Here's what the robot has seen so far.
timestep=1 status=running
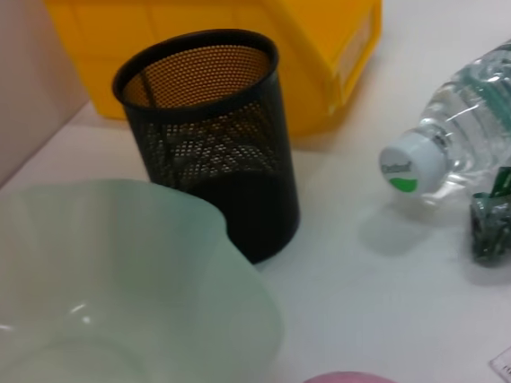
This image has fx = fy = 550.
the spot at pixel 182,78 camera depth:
302 mm
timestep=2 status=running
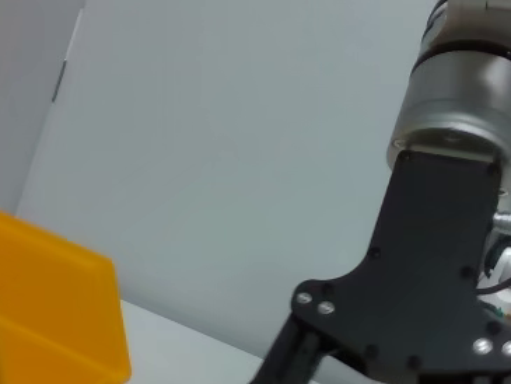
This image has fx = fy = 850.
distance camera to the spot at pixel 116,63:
845 mm
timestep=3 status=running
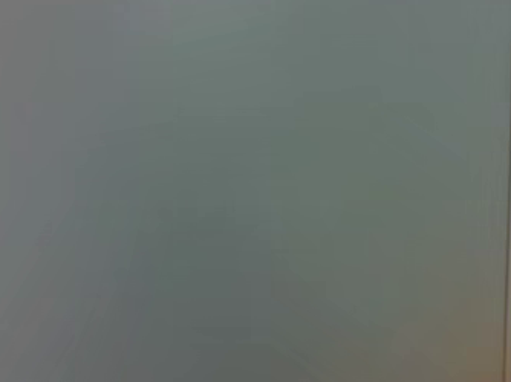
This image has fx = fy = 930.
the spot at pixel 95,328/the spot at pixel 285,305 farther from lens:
the spot at pixel 285,305
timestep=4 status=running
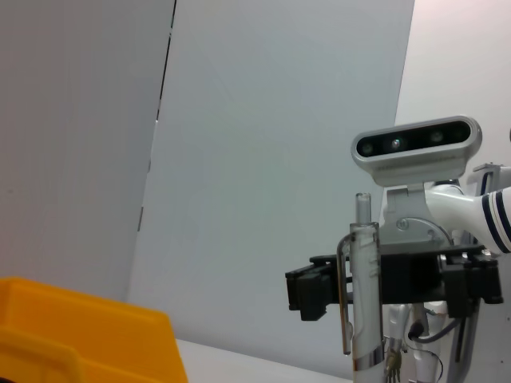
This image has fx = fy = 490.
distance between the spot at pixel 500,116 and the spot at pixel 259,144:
1846 mm
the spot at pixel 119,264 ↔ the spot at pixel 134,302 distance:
82 mm
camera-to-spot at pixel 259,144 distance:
806 mm
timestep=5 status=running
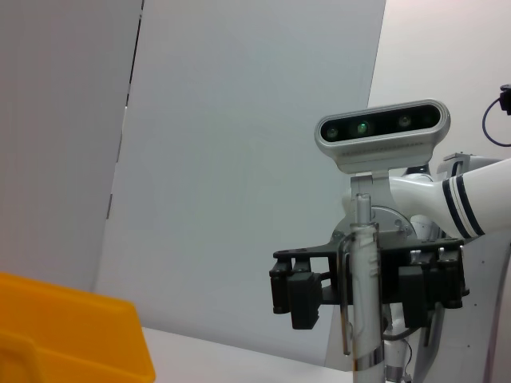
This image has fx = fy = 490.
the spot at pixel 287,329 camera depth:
773 mm
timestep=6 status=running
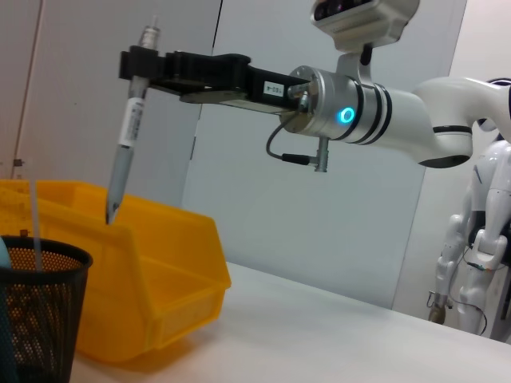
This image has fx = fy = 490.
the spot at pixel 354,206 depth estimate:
797 mm
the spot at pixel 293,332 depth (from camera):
578 mm
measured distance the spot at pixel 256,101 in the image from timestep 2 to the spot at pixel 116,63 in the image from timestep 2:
146 mm
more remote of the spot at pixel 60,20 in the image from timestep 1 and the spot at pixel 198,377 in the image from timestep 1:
the spot at pixel 60,20 in the image from timestep 1
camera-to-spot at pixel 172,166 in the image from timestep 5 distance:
812 mm
